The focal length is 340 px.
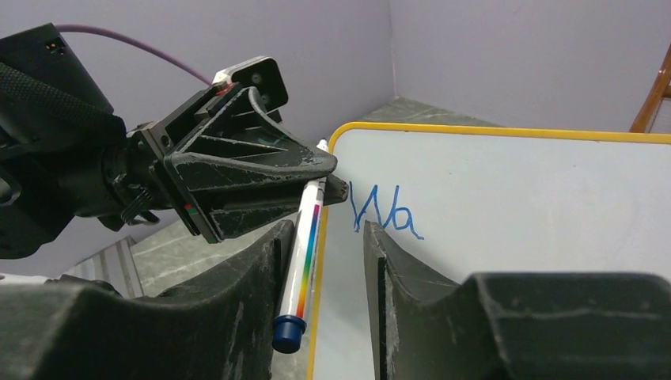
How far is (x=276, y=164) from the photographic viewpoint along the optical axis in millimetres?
173

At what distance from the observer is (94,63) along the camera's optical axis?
0.51 m

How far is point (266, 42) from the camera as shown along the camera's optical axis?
65.9cm

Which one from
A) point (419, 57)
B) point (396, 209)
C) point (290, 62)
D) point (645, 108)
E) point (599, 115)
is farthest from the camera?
point (419, 57)

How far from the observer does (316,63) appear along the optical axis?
743mm

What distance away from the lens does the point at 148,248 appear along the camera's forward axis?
24.28 inches

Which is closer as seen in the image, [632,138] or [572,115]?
[632,138]

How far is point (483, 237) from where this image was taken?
0.823ft

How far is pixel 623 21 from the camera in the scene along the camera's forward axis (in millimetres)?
463

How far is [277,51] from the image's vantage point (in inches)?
26.72

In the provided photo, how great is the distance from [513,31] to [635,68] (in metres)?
0.19

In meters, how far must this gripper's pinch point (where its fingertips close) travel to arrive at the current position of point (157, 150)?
0.10

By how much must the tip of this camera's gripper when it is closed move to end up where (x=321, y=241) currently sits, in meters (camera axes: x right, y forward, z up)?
(-0.012, 0.158, -0.028)

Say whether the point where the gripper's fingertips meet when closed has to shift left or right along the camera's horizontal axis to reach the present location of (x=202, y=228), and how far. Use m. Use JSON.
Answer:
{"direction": "left", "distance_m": 0.073}

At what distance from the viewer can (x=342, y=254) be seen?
29.6 centimetres

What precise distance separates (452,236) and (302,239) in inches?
6.42

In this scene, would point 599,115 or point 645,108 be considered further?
point 599,115

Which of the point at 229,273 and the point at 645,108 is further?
the point at 645,108

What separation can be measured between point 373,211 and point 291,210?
119 millimetres

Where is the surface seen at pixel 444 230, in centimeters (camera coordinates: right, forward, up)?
(7.8, 26.2, -3.2)

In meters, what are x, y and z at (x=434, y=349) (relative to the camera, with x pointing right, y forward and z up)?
(0.016, 0.058, -0.028)

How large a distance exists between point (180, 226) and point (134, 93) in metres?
0.25

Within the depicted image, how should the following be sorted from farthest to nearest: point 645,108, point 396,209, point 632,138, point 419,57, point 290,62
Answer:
point 419,57
point 290,62
point 645,108
point 396,209
point 632,138

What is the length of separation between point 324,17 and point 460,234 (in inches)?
24.20

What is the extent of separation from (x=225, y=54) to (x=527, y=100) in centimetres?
56.1

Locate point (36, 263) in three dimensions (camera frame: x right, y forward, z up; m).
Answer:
(-0.520, 0.579, -0.127)

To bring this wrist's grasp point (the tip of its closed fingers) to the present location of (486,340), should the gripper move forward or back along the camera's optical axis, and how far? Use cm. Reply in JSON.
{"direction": "back", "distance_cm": 10.7}
